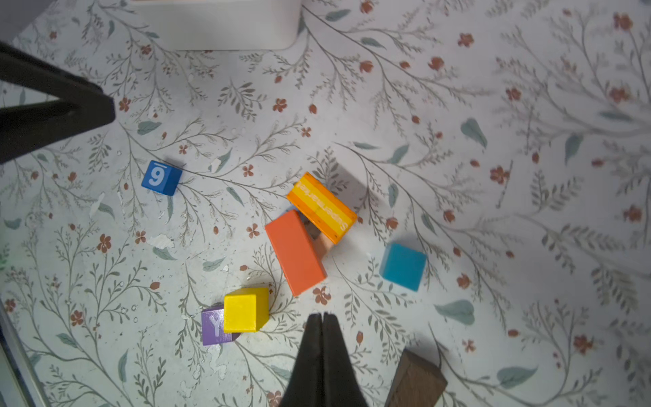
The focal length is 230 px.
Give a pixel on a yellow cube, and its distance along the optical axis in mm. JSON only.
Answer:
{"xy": [245, 309], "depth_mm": 196}

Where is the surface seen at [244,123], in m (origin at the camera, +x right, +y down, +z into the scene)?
(-0.092, -0.080, 0.262)

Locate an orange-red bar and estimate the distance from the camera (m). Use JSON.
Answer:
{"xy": [296, 252], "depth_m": 0.185}

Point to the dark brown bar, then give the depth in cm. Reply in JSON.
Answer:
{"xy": [415, 378], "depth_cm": 17.8}

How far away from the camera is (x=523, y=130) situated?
8.69 inches

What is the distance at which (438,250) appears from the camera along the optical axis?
21.2cm

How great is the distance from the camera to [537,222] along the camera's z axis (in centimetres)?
20.5

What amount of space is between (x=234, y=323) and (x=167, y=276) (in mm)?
104

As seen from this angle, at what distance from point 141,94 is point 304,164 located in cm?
23.6

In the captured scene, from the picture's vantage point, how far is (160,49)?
298 mm

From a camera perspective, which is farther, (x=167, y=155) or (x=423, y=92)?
(x=167, y=155)

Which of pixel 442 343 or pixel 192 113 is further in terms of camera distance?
pixel 192 113

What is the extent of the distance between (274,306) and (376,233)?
0.121 meters

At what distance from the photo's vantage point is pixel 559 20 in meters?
0.235

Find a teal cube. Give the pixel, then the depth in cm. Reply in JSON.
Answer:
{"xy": [403, 265], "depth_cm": 18.6}

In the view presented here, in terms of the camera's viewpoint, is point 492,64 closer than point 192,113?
Yes

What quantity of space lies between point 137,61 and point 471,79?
16.17 inches

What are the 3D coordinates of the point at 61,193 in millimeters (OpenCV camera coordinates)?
(-325, -5, 280)

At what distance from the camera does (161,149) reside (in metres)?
0.271

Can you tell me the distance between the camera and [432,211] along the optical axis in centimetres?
21.9

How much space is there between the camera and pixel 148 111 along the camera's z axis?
11.16 inches
